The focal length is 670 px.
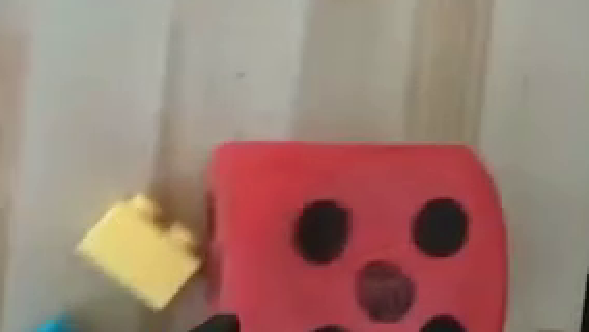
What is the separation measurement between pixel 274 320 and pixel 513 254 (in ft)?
0.465

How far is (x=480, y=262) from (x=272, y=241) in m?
0.058

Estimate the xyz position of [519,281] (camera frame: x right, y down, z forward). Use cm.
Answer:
(9.6, 4.9, 27.4)

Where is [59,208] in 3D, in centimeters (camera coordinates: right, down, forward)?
(-7.8, 1.5, 23.5)

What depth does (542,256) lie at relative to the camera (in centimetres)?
27.7

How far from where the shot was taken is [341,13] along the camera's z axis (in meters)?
0.256

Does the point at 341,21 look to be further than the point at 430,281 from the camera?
Yes

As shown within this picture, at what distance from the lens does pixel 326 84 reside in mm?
255

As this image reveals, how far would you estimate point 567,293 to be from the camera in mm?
280

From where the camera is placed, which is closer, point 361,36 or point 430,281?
point 430,281

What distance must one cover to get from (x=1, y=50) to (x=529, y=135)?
0.652 ft

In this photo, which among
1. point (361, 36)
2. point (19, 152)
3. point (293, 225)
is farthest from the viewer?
point (361, 36)

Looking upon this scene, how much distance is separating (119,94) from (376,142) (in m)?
0.094

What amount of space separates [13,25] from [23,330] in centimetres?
10.0

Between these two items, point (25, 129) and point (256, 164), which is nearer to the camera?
point (256, 164)

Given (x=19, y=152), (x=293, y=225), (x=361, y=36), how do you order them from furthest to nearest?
(x=361, y=36) > (x=19, y=152) > (x=293, y=225)

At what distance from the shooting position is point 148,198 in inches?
9.50

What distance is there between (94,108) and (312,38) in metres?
0.080

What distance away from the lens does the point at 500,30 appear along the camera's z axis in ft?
0.890

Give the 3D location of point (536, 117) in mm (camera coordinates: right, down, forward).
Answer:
(102, -21, 275)

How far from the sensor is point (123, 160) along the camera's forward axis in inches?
9.44

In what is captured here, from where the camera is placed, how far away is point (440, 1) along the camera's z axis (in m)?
0.265

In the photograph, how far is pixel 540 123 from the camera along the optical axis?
276mm
